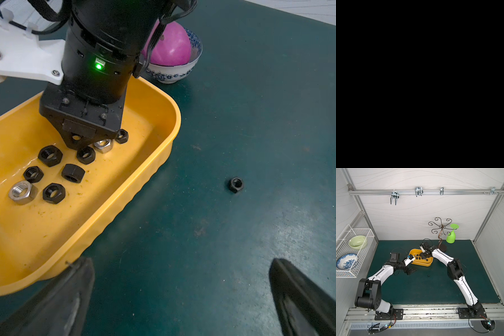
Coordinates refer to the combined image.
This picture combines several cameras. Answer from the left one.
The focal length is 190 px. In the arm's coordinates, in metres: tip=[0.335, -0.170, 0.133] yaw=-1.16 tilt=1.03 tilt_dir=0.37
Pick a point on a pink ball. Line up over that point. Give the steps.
Pink ball: at (171, 49)
Going straight down, the gripper lands at: (175, 279)
Error right in the picture ~ -0.011 m
Error up in the picture ~ 0.274 m
Picture right, in the arm's axes = (cos(yaw), sin(yaw)) = (cos(-1.16), sin(-1.16)) = (0.399, -0.917)
Picture up, in the arm's axes = (-sin(yaw), cos(yaw)) = (0.917, 0.399)
Move = error right * picture right + error up * picture up = -0.011 * (0.399, -0.917) + 0.274 * (0.917, 0.399) = (0.247, 0.119) m
Target = tip + move = (0.335, -0.170) + (0.247, 0.119) = (0.582, -0.051) m
Distance to move = sqrt(0.247**2 + 0.119**2) = 0.274 m
Lined up before the move (within 0.02 m)? 0.274 >= 0.02, so no
